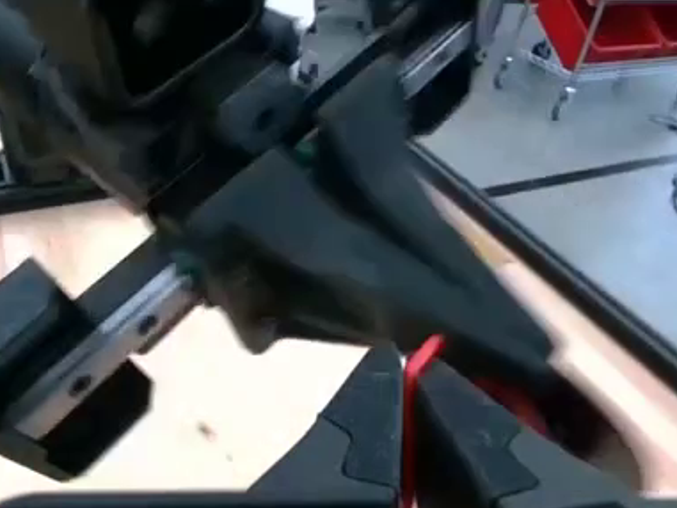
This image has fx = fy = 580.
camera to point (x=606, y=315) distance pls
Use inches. 18.1 inches
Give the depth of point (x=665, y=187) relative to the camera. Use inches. 95.7 inches
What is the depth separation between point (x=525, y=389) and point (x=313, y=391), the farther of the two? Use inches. 10.1 inches
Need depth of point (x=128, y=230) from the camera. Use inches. 19.2 inches
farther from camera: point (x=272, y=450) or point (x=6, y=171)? Point (x=6, y=171)
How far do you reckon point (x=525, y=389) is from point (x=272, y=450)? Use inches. 9.7 inches
